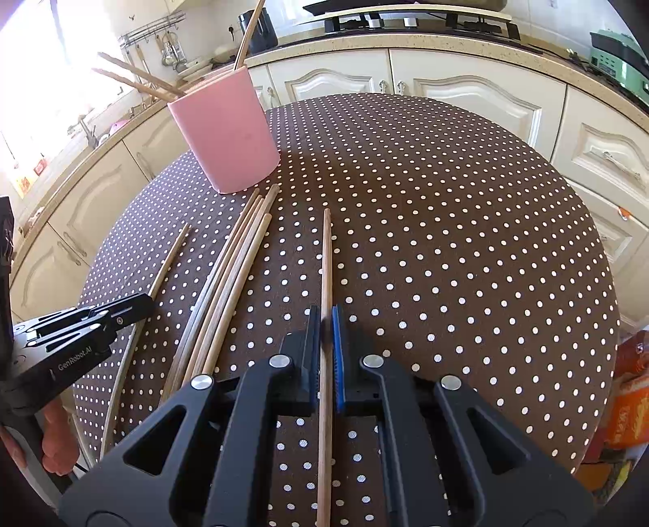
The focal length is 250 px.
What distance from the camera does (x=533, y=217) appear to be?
0.456ft

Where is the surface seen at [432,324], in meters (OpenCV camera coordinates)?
(0.055, 0.038, 0.118)

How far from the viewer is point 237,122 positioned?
0.19 m

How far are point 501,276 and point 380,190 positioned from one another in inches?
4.29

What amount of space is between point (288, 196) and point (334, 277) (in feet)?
0.30

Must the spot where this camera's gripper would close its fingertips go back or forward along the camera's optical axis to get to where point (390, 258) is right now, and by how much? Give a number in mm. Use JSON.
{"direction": "forward", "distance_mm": 19}

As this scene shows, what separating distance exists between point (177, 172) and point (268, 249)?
26.3 centimetres

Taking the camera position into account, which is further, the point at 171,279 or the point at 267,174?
the point at 267,174

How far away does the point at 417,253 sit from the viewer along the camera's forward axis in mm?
146

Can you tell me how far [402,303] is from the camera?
12.9 cm

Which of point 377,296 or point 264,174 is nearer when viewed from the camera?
point 377,296

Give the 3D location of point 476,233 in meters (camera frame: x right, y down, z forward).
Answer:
(0.099, -0.011, 0.144)

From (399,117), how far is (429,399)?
296mm

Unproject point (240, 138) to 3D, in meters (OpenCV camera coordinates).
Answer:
(-0.076, -0.098, 0.198)

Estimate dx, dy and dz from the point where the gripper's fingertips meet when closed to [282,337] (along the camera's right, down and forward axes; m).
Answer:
(-0.025, 0.012, 0.002)

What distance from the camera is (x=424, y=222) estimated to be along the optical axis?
0.523 feet

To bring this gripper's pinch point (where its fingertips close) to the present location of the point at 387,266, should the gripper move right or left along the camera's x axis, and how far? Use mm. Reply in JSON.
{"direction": "right", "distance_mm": 35}

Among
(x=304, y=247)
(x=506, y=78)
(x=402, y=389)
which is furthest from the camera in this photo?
(x=506, y=78)

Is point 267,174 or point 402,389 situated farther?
point 267,174

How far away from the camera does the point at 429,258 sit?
142 millimetres

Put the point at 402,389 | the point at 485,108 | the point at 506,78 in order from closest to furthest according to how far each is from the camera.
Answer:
the point at 402,389
the point at 506,78
the point at 485,108

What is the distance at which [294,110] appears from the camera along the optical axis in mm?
351

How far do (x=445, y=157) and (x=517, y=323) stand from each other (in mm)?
157

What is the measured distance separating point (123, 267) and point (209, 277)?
145mm

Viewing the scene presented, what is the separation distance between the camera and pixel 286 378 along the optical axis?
7.1 centimetres

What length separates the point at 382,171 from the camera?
0.20 m

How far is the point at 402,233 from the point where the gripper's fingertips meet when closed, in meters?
0.07
